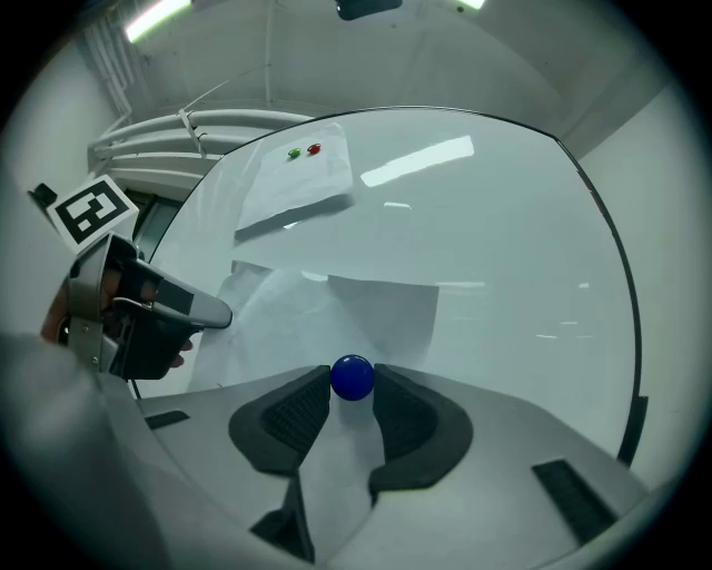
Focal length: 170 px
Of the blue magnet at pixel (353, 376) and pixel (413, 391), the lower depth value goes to pixel (413, 391).
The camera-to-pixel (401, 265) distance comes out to 15.5 cm.
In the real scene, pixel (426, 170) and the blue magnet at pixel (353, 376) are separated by 25.5 cm, point to point.
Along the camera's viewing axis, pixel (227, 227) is 25.7 cm out.
